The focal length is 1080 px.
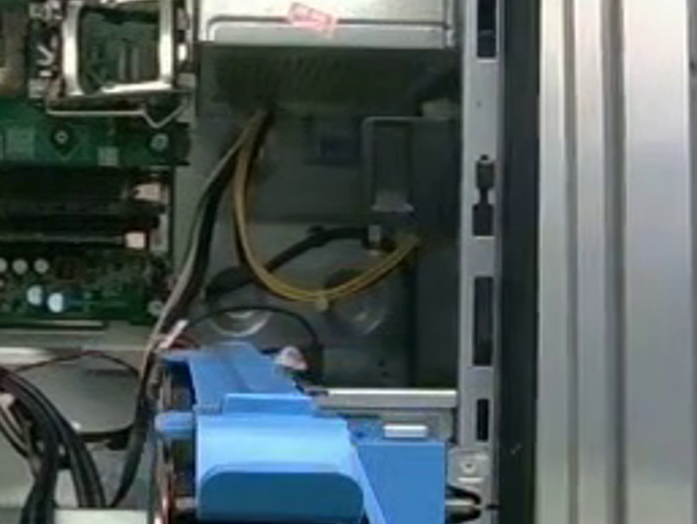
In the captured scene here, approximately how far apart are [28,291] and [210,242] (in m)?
0.08

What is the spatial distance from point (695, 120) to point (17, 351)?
32.7 centimetres

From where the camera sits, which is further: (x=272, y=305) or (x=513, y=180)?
(x=272, y=305)

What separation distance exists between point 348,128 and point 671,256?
0.526ft

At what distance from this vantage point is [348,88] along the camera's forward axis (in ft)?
1.34

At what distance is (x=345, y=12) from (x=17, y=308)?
20.7cm

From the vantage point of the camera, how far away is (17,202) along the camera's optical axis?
44.8 cm

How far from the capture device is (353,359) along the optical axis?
0.48 meters

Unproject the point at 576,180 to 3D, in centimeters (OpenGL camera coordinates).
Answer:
(10.2, 3.7, -51.3)

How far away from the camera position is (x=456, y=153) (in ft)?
1.10

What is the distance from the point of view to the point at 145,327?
1.556 ft

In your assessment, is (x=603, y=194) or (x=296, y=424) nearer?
(x=296, y=424)

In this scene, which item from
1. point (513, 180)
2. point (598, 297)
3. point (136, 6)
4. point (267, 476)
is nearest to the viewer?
point (267, 476)

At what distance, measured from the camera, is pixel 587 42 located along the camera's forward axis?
51.4 centimetres

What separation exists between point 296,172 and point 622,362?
0.17 meters

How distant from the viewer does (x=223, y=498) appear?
111mm

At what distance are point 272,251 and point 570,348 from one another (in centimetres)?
14.5

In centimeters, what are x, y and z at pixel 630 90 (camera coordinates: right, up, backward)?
(12.7, 7.9, -51.7)

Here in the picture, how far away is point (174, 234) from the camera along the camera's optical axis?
470 mm

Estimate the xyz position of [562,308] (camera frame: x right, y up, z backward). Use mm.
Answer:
(96, -21, -513)

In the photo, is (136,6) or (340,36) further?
(136,6)

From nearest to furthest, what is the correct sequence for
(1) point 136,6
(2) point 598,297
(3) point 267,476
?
(3) point 267,476 → (1) point 136,6 → (2) point 598,297

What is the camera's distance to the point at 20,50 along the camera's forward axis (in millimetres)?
454
